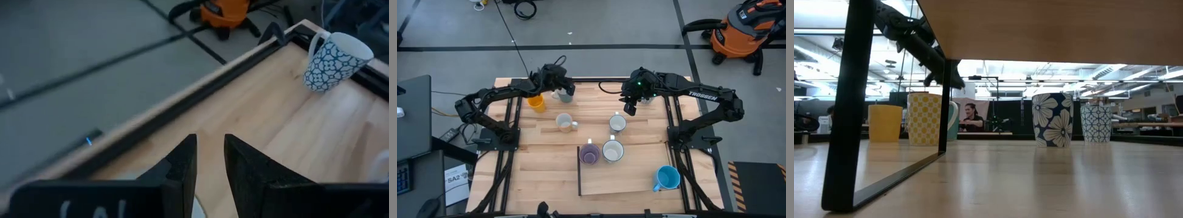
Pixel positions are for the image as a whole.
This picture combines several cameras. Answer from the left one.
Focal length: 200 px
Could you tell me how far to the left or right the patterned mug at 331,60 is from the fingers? For the patterned mug at 331,60: 250 mm right.
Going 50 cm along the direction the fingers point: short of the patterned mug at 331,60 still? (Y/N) N
